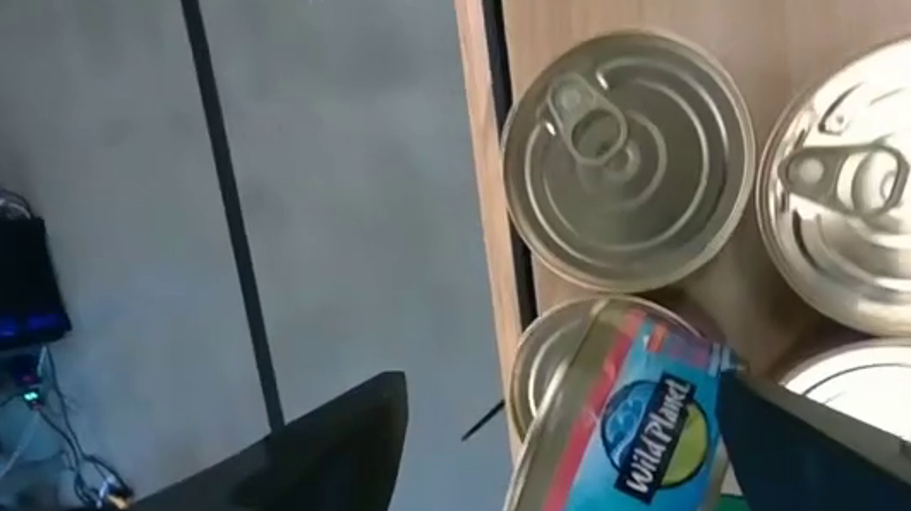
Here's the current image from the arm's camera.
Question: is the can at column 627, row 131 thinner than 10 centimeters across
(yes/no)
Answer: Yes

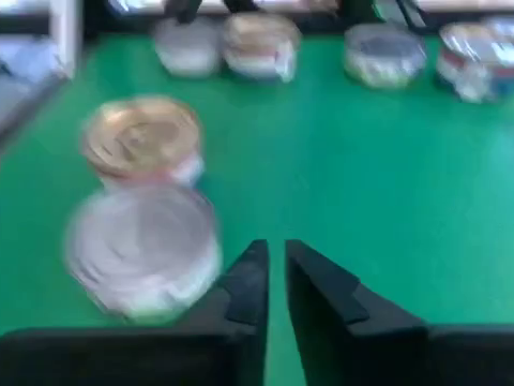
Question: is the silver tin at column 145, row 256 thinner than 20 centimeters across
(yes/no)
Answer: Yes

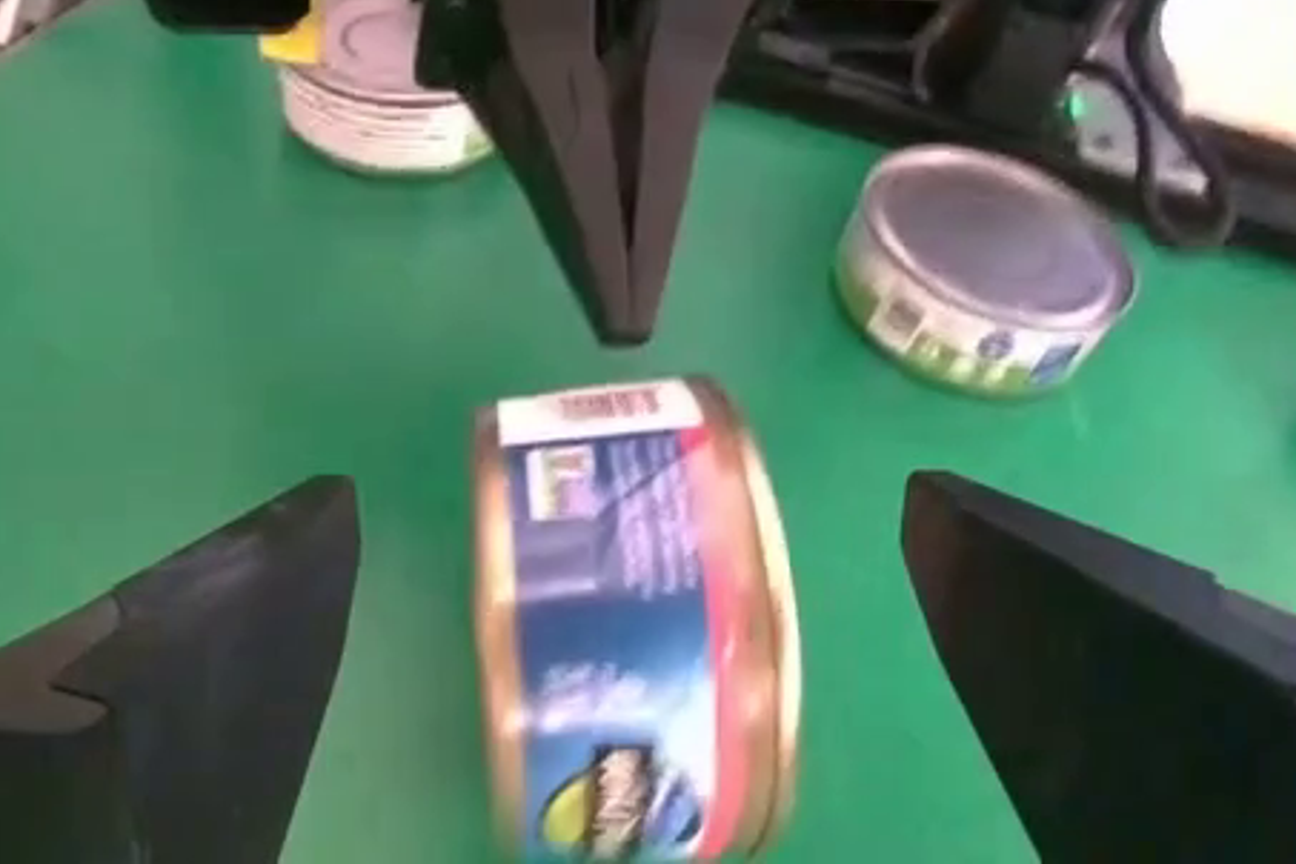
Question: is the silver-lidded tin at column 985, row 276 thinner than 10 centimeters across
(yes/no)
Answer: Yes

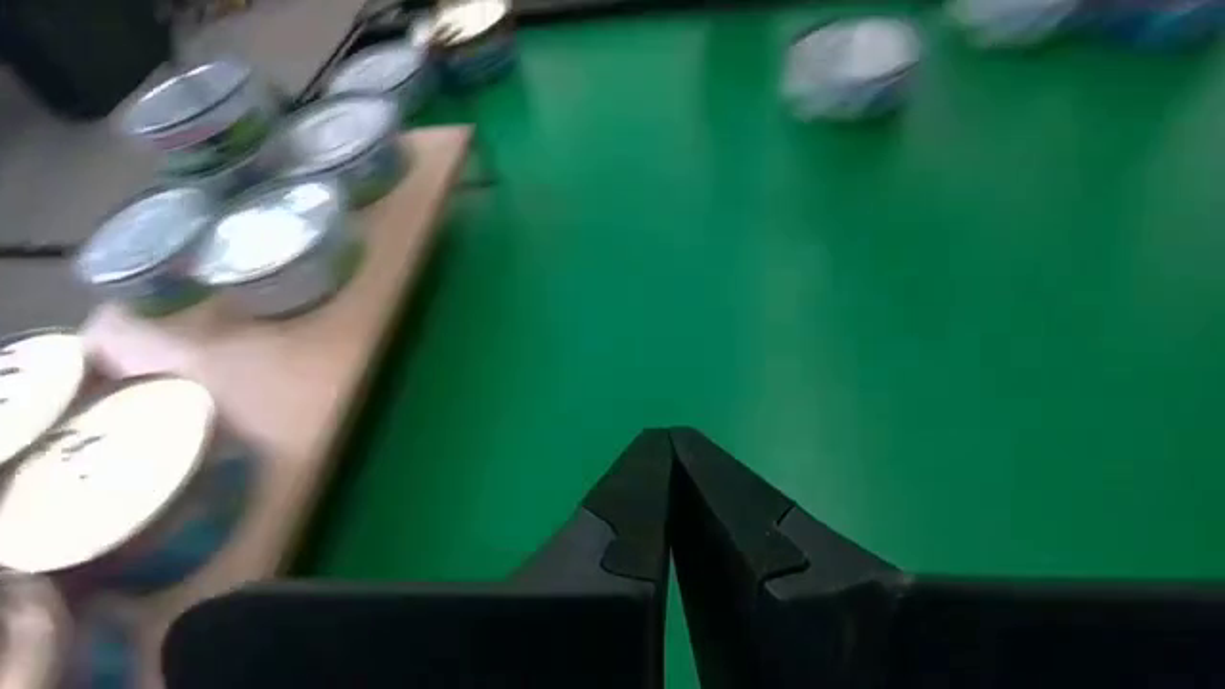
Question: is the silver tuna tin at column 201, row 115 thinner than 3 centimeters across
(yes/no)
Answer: No

